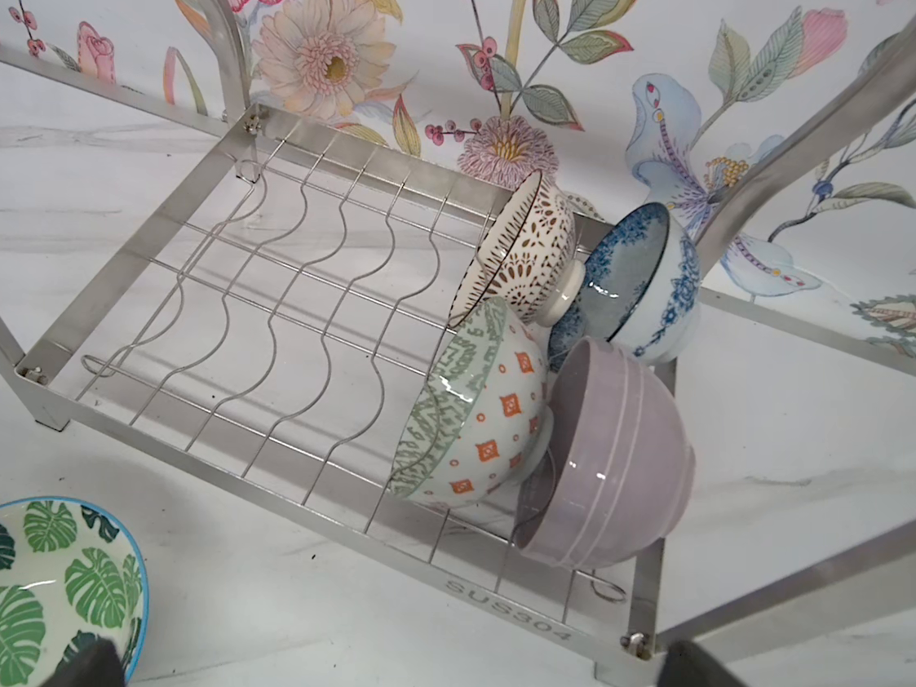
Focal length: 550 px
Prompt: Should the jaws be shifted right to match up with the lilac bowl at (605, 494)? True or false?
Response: true

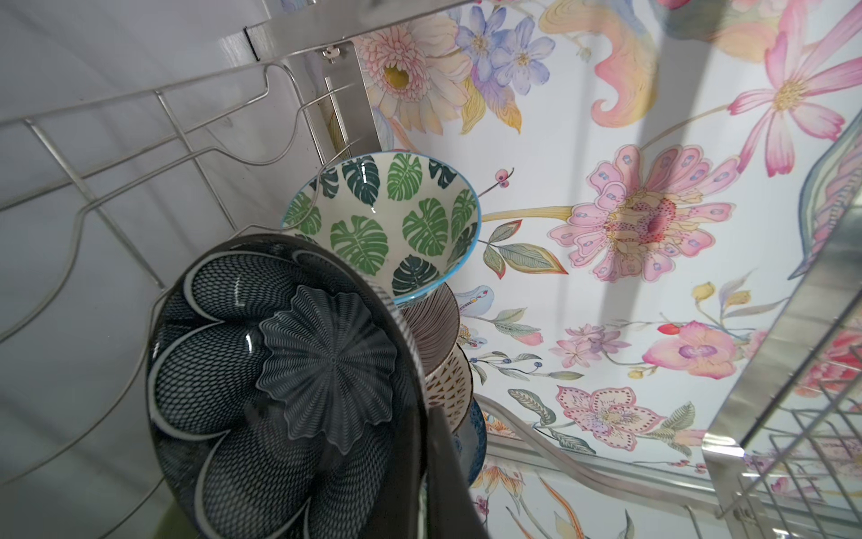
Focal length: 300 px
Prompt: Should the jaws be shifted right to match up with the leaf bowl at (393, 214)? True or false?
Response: false

